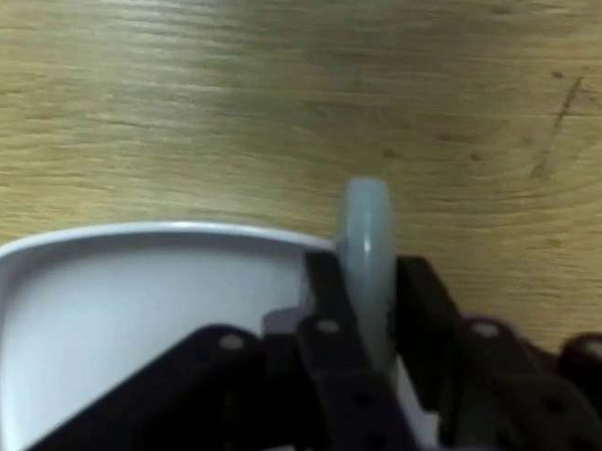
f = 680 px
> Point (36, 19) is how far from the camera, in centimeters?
The depth is 26.4 centimeters.
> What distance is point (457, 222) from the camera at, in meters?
Roughly 0.291 meters.
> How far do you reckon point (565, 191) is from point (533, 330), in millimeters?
Around 60 millimeters, point to point.
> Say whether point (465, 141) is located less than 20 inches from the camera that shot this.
yes
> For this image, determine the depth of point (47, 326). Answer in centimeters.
About 27.9 centimeters.
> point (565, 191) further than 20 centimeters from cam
yes
